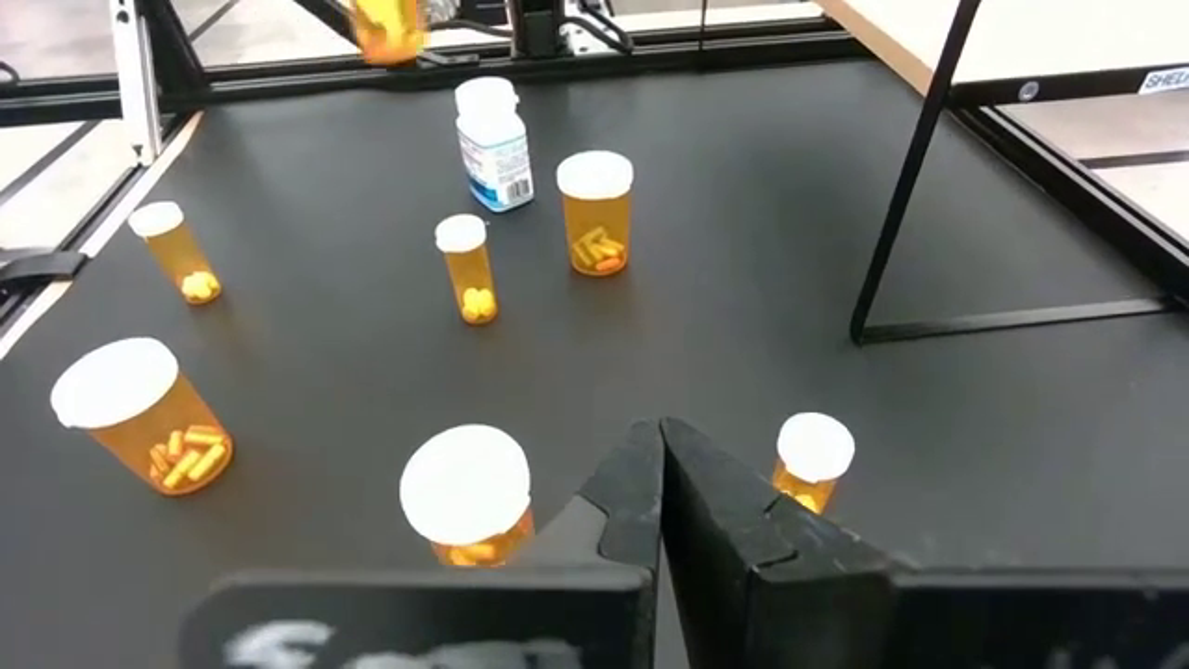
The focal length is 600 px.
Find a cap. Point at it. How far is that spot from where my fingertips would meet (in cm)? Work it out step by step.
Where the fingertips would meet: at (655, 439), depth ≈ 10.9 cm
Cap: at (465, 480), depth ≈ 21.6 cm
Ahead = object depth - fingertip depth = 21.6 - 10.9 = 10.7 cm
Right of the fingertips ≈ -5.8 cm
Down from the fingertips ≈ 3.3 cm
Total distance = √(ahead² + right² + down²) = √(10.7² + (-5.8)² + 3.3²) = 12.6 cm
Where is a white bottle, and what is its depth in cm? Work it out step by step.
Pixel: (493, 136)
Edges: (482, 79), (506, 210)
Size in pixels = √((506 - 482)² + (210 - 79)²) = 133 px
Real size ≈ 9.2 cm
Distance = focal length × real size / size in pixels = 600 × 9.2 / 133 = 41.5 cm
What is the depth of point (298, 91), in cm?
61.1
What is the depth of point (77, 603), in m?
0.254
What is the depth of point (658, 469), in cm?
8.2
